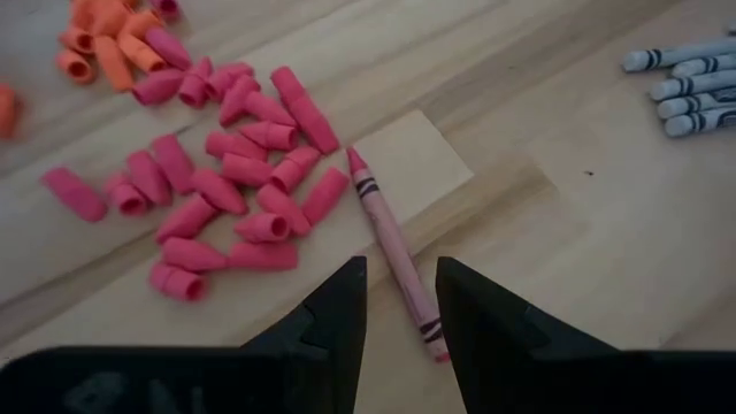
(1) If this photo were turned upside down, would the silver-grey crayon at (658, 58) show up to the left or right of the thin pink wax crayon at (426, 314)?
A) right
B) left
Solution: B) left
(2) In 'from the camera, the thin pink wax crayon at (426, 314) is on the ___ of the silver-grey crayon at (658, 58)', which option is correct, right or left?
A) left
B) right
Solution: A) left
